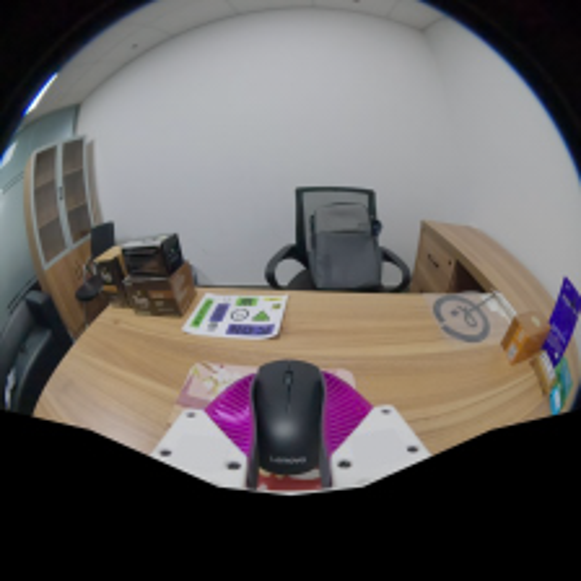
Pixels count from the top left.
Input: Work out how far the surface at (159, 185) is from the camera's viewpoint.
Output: 1.49 meters
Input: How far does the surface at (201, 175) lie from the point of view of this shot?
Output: 1.44 meters
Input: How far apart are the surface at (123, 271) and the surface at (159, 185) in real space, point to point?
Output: 1.47 meters
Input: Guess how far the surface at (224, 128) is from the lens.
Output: 1.24 meters
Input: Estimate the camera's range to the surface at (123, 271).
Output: 0.45 meters
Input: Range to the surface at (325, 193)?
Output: 1.10 meters
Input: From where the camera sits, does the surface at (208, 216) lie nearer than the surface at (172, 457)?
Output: no
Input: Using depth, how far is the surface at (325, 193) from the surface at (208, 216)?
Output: 0.95 meters
